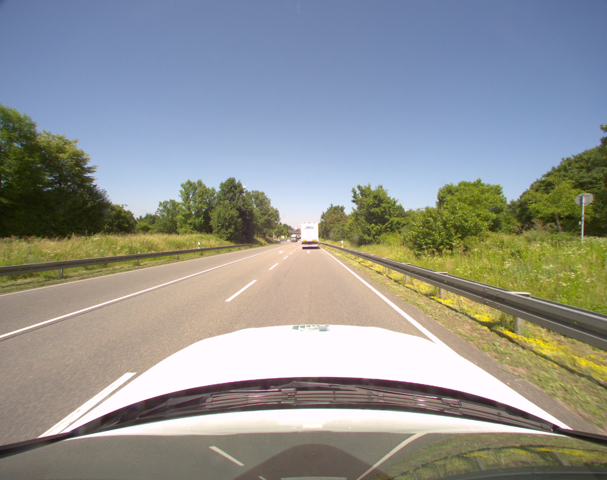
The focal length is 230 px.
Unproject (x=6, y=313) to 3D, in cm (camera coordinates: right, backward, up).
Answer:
(-652, -491, -160)

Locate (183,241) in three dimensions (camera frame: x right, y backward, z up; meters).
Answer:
(-13.64, -25.03, -0.37)

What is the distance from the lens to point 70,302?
5786mm

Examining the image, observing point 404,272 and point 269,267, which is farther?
point 269,267

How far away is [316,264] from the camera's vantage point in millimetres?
13649

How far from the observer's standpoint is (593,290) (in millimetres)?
4363

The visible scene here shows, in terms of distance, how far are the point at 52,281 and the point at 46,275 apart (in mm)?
2877

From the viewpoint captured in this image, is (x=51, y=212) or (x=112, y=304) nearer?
(x=112, y=304)

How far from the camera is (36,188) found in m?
19.0

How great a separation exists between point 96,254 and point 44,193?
1443 centimetres

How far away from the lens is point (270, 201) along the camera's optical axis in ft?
235

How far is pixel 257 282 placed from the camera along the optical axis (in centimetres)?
800

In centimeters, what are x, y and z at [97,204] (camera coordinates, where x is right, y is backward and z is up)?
(-2278, -2459, 364)

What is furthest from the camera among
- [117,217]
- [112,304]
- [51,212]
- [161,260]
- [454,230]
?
[117,217]

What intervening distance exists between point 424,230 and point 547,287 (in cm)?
664

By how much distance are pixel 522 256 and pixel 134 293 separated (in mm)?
12394

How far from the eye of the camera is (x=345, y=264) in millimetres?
13300

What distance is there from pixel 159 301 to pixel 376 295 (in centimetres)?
550

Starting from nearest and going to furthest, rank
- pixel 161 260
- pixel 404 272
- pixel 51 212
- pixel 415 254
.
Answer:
pixel 404 272 → pixel 415 254 → pixel 161 260 → pixel 51 212

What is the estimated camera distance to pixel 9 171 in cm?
1717

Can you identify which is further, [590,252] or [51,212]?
[51,212]

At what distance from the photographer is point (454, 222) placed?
11190 millimetres

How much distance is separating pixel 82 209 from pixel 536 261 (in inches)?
1357
